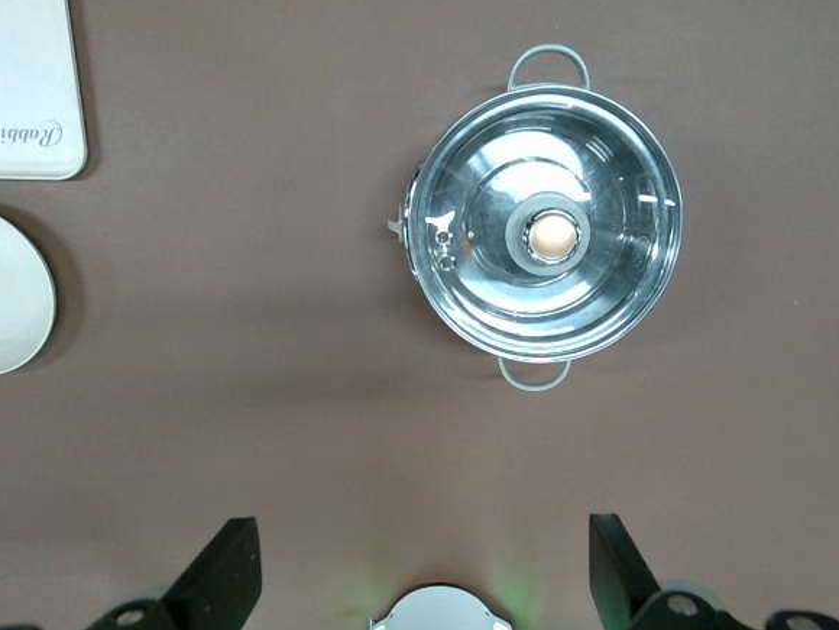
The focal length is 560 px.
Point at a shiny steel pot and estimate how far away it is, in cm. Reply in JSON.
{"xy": [537, 225], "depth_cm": 44.5}
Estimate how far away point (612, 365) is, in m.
0.658
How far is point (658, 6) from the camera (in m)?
0.566
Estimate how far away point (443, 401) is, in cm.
67.2
